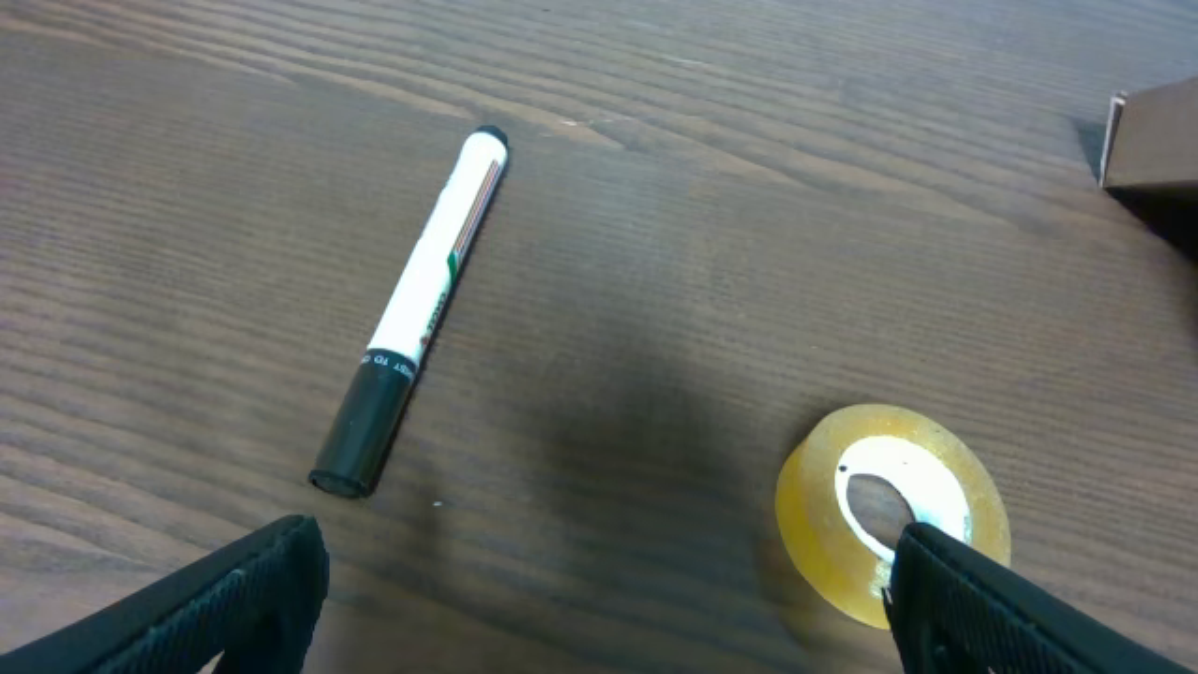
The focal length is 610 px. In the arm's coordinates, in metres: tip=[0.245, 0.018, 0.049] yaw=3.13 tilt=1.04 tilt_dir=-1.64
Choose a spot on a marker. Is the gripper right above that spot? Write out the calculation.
Marker: pixel (350, 459)
Where the gripper would land: (571, 619)
Gap right in the image ≈ -0.059 m
Gap up in the image ≈ 0.034 m
Image right, in the arm's axes = (cos(yaw), sin(yaw)) = (cos(3.13), sin(3.13)) = (-1.000, 0.012)
Image up, in the arm's axes = (-sin(yaw), cos(yaw)) = (-0.012, -1.000)
Move = gap right × image right + gap up × image up = -0.059 × (-1.000, 0.012) + 0.034 × (-0.012, -1.000) = (0.059, -0.035) m
New position = tip + move = (0.245, 0.018) + (0.059, -0.035) = (0.304, -0.017) m
Distance to move = √(0.059² + (-0.035)²) = 0.069 m
Lined up (within 0.02 m)? 0.069 ≥ 0.02, so no
